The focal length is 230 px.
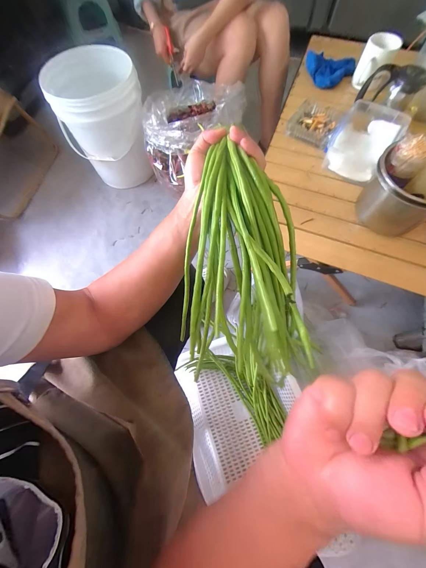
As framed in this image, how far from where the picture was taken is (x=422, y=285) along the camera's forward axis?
1.616ft

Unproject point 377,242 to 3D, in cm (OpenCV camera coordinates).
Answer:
(37.7, -9.6, 53.1)

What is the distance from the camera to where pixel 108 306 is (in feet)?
1.04

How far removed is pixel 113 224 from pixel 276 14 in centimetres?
89.9

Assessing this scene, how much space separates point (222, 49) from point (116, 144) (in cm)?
47.7

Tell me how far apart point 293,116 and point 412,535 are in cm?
79.9

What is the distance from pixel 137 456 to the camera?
317 millimetres

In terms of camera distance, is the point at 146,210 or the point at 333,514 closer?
the point at 333,514

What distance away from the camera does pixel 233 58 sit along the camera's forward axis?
32.34 inches

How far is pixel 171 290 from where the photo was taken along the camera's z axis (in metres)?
0.33

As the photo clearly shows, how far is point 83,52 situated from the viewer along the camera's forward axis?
793 millimetres

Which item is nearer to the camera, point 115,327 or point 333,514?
point 333,514

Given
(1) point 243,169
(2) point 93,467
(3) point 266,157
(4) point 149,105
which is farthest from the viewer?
(4) point 149,105

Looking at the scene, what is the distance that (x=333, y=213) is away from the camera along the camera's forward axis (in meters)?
0.55

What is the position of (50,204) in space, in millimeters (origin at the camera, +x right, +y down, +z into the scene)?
(-779, -379, 1108)

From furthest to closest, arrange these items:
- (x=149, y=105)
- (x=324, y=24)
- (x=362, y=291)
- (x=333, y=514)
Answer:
(x=324, y=24), (x=362, y=291), (x=149, y=105), (x=333, y=514)

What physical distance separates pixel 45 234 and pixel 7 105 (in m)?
0.60

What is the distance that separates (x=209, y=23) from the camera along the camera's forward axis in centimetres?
68.5

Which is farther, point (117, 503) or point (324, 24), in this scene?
point (324, 24)

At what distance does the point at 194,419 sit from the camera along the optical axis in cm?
70.2

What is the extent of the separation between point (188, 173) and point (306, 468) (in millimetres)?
321

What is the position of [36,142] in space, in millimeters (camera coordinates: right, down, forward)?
(-907, -727, 1190)

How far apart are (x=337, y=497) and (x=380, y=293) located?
2.990 feet
